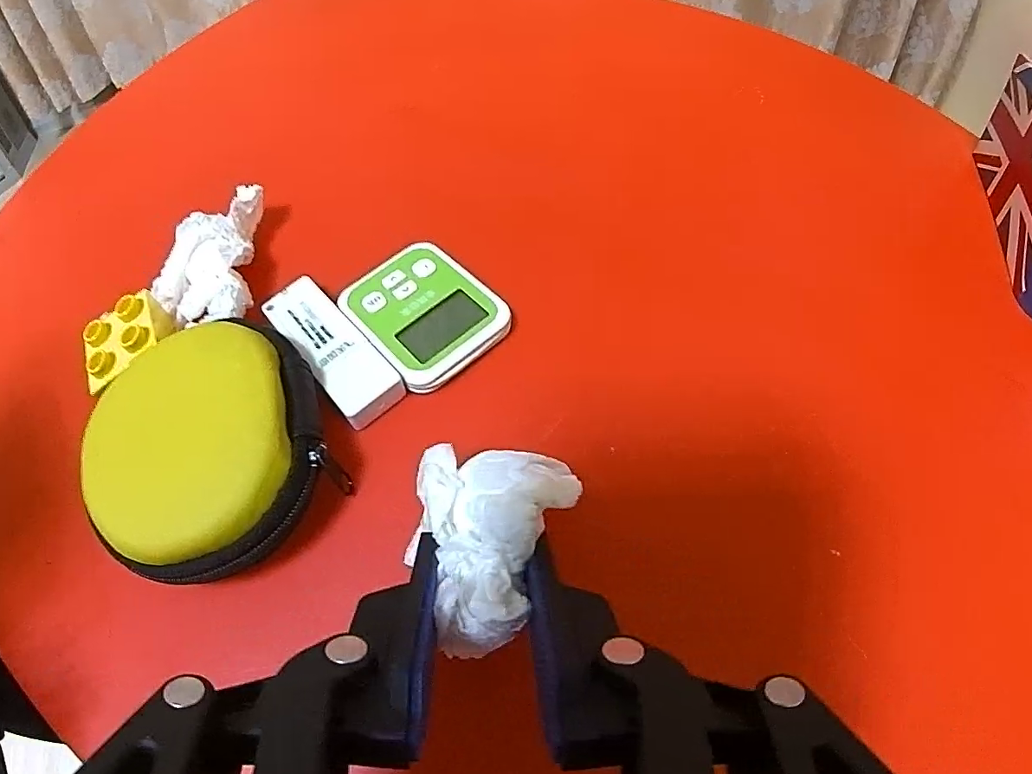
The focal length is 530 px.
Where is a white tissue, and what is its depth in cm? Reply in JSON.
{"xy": [480, 508], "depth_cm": 10.9}
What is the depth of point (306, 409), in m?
0.134
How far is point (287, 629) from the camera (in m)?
0.126
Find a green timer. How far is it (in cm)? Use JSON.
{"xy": [423, 309], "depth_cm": 16.0}
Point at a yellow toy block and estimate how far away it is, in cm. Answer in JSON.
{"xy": [134, 325], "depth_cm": 14.9}
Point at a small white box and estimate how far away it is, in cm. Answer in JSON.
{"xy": [356, 376], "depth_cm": 14.9}
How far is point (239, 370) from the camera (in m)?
0.131
